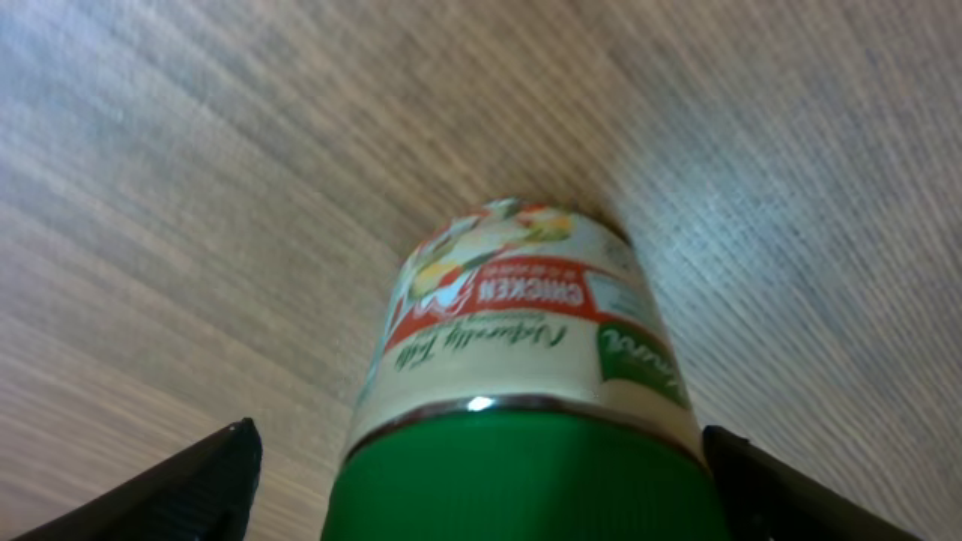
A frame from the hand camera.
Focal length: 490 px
- Sideways, where's the jar located at (519, 346) compared to the fingertips, in mm? Return JSON. Count right as positive.
- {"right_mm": 7}
- up/down in my cam frame to face the jar located at (519, 346)
Return JSON.
- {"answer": "up"}
